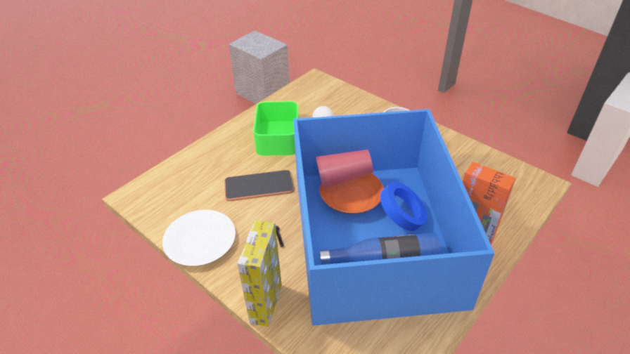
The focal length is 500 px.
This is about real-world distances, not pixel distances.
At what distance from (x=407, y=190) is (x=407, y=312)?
28.0 centimetres

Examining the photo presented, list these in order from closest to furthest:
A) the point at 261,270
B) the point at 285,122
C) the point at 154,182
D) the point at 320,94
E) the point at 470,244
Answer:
1. the point at 261,270
2. the point at 470,244
3. the point at 154,182
4. the point at 285,122
5. the point at 320,94

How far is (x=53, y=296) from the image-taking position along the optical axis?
2.06 meters

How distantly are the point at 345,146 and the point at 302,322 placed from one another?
1.363 ft

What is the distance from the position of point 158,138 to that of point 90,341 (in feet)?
4.07

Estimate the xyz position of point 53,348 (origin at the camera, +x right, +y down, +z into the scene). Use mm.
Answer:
(-997, 656, 1890)

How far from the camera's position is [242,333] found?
1.93 meters

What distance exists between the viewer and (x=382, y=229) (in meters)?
1.06

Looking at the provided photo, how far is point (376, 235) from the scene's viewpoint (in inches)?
41.21

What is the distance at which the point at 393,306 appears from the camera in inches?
34.71

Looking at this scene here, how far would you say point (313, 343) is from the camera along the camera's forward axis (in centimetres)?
87.5

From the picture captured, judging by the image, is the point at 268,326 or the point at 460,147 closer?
the point at 268,326

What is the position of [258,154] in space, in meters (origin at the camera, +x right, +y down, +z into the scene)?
(-0.143, -0.056, 1.247)

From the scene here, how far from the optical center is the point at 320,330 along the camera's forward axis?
892mm

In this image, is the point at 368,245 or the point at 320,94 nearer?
the point at 368,245

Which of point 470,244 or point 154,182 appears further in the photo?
point 154,182

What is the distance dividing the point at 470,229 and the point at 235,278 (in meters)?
0.46

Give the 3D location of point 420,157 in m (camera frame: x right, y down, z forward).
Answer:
(0.248, -0.045, 1.161)

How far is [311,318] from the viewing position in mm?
882

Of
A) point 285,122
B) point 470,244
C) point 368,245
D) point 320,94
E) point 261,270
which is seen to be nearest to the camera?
point 261,270

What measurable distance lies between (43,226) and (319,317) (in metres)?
1.95

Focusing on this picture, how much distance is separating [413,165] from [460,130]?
68.90 inches

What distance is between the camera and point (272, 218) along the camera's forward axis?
3.581ft
